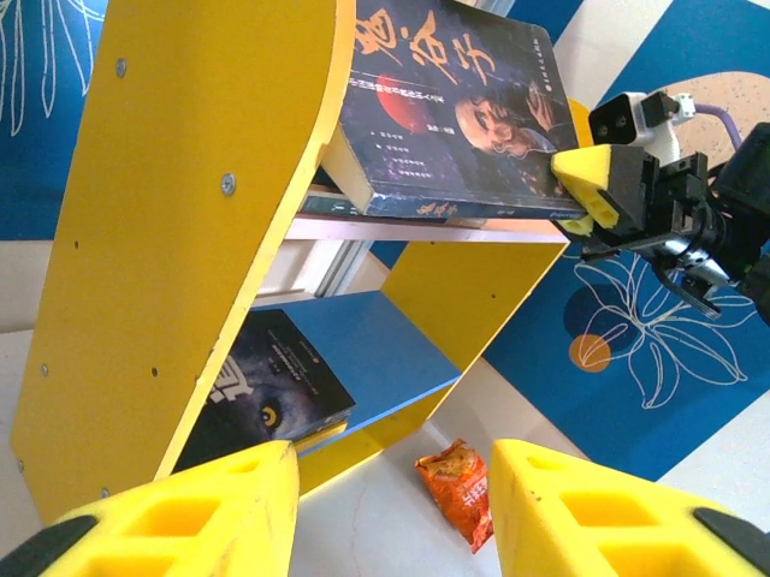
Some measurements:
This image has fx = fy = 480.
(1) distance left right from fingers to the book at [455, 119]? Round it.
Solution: Right: 4 cm.
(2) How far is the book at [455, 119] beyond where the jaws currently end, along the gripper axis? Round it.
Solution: Roughly 22 cm.
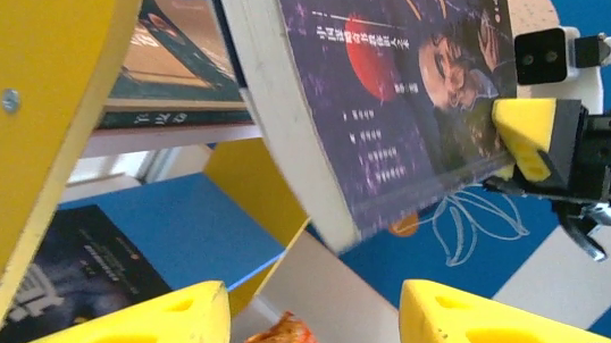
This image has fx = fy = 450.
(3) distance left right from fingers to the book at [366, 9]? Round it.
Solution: Right: 2 cm.
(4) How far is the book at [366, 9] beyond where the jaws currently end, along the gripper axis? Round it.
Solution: Roughly 12 cm.
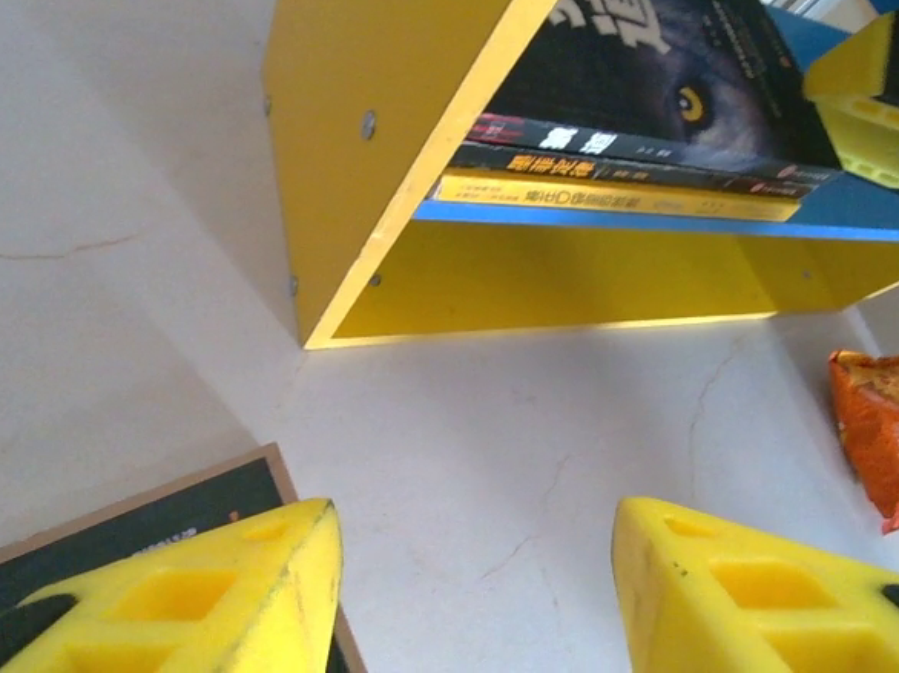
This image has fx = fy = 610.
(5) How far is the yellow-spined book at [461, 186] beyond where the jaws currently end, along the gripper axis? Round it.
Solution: Roughly 14 cm.
